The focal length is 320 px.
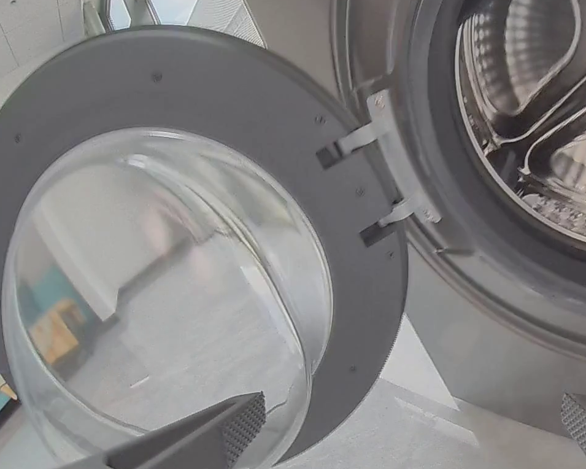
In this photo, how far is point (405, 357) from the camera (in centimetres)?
66.9

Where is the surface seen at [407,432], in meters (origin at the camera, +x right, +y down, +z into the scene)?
(0.187, 0.371, 0.505)

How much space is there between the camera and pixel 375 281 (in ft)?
0.896

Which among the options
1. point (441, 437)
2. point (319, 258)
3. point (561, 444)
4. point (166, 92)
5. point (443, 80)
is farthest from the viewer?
point (441, 437)

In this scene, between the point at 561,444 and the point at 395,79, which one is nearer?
the point at 395,79

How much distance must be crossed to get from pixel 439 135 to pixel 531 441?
1.585 feet

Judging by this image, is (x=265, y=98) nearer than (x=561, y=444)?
Yes

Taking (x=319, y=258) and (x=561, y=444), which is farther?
(x=561, y=444)

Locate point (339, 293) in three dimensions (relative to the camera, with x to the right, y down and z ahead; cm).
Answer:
(3.8, 5.1, 27.3)

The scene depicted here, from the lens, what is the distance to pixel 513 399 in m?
0.338

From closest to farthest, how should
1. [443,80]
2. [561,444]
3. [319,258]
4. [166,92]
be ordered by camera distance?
1. [443,80]
2. [166,92]
3. [319,258]
4. [561,444]

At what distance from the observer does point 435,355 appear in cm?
42.5

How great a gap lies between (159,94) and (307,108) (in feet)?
0.353

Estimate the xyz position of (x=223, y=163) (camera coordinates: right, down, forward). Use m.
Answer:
(-0.052, -0.051, 0.242)

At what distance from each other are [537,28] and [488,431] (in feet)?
2.090

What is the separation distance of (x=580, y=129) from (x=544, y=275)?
0.926 feet

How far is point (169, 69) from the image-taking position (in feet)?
0.718

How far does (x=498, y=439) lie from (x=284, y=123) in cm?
54.2

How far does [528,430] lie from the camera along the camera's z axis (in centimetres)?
35.6

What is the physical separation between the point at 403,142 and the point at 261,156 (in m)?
0.106

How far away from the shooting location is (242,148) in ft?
0.773

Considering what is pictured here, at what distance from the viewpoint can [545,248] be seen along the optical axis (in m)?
0.229

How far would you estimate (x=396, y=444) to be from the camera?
498 mm
